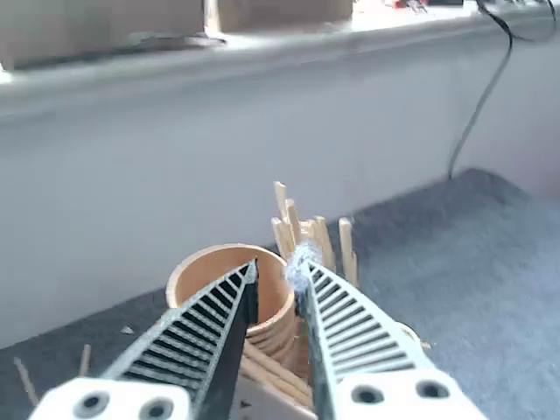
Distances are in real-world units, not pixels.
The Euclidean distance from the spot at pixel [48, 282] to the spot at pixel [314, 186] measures 34.4 cm.
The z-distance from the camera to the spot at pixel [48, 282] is 42.4 cm.
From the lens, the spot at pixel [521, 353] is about 39.8 cm away.
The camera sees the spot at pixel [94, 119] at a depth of 37.5 cm.
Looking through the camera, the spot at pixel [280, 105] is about 47.2 cm away.
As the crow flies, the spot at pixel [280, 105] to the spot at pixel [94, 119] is 20.4 cm.
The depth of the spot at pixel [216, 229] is 50.5 cm.
